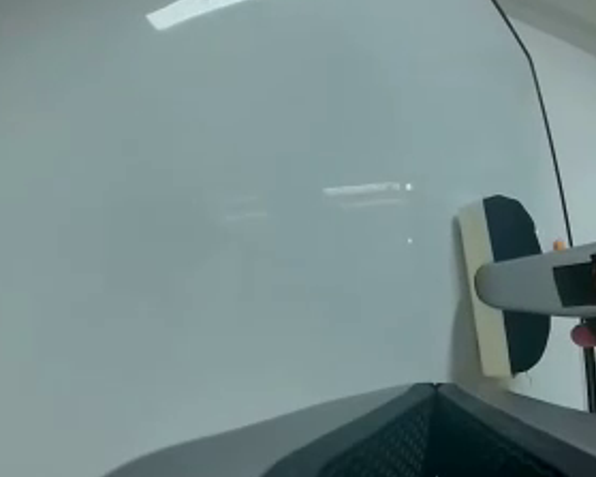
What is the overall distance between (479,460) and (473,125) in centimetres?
25.7

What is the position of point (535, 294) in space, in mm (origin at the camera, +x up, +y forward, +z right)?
(-30, 127, 113)

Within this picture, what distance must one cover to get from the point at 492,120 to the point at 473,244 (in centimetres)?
18.1

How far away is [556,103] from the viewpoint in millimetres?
945

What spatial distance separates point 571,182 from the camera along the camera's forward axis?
0.847m

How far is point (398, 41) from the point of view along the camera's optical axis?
18.9 cm

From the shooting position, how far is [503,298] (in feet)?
0.473

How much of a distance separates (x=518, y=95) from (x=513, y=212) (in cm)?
33.7

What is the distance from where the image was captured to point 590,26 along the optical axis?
1364 mm

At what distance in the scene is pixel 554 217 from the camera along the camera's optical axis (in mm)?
374

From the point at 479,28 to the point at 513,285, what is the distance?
35.5 cm

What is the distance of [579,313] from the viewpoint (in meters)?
0.107

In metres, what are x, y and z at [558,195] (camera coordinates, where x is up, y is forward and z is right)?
(0.074, 0.419, 0.432)

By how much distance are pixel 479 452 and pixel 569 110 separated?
1482mm

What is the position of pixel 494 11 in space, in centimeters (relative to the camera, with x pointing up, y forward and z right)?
(39.2, 39.7, 29.1)

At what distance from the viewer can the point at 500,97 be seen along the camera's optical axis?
0.308 metres

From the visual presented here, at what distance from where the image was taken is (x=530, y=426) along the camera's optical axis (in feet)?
0.195
